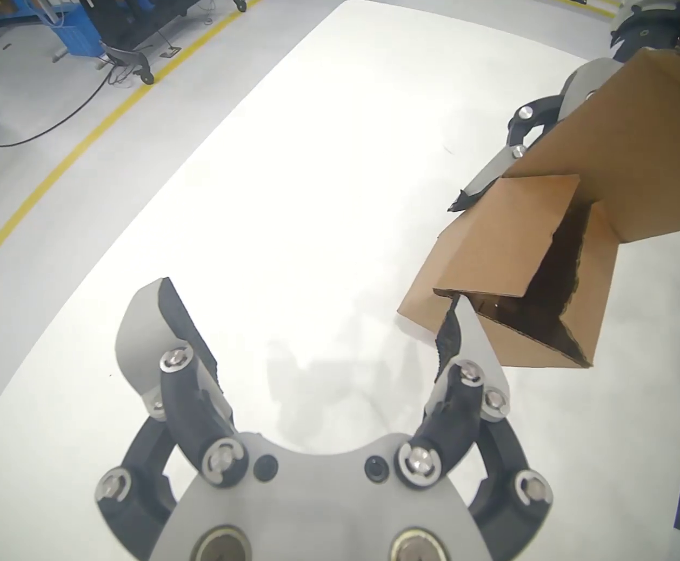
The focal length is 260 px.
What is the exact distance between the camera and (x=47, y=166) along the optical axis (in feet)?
4.15

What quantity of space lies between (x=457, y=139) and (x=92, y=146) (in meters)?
1.90

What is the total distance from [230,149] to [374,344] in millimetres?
288

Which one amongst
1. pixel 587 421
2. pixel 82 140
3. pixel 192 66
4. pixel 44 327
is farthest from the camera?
pixel 192 66

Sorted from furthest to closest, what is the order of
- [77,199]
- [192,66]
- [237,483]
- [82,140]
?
[192,66] > [82,140] > [77,199] > [237,483]

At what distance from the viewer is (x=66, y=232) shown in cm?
107.0

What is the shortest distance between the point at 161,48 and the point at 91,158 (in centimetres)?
108.7

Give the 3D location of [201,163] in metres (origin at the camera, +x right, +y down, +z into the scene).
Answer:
(-0.168, -0.143, 0.304)

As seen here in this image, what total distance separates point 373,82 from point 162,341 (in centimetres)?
43.5

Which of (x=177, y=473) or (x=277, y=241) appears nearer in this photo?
(x=177, y=473)

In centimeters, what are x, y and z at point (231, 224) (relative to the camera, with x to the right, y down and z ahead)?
(-11.6, -6.0, 27.1)

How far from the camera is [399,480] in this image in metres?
0.06

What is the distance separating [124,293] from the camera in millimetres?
236

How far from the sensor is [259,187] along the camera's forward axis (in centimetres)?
29.1

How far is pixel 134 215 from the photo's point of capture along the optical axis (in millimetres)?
1089

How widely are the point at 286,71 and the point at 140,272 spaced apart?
35.8 centimetres

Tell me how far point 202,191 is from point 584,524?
462 mm

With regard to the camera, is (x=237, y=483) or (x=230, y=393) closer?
(x=237, y=483)

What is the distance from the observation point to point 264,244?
262mm

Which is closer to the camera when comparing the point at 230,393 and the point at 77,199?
the point at 230,393

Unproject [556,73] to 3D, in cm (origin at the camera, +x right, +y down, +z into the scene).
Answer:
(34.2, -32.7, 39.5)

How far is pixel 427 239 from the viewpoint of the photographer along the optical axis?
26.9 cm

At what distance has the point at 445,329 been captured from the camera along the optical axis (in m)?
0.11
